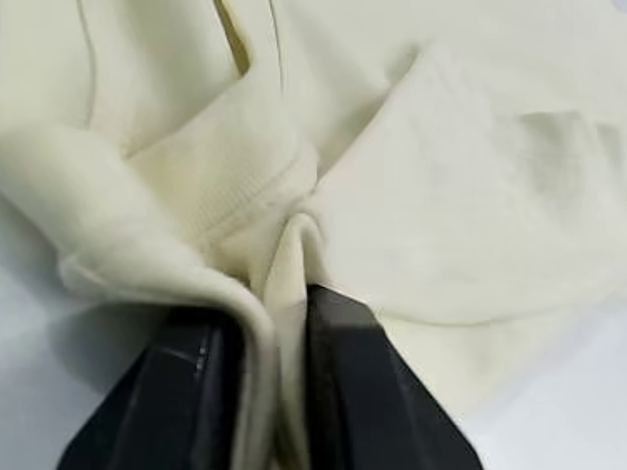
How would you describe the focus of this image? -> The image is somewhat soft and lacks fine detail.
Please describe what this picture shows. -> A crumpled cream-coloured piece of fabric lies on a pale surface, with two black gripper fingers at the bottom of the view.
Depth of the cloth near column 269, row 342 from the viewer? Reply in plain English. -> Roughly 7.3 cm from the viewpoint.
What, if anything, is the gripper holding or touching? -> A cream-coloured piece of fabric
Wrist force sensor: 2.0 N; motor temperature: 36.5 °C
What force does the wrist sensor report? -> 2.0 N
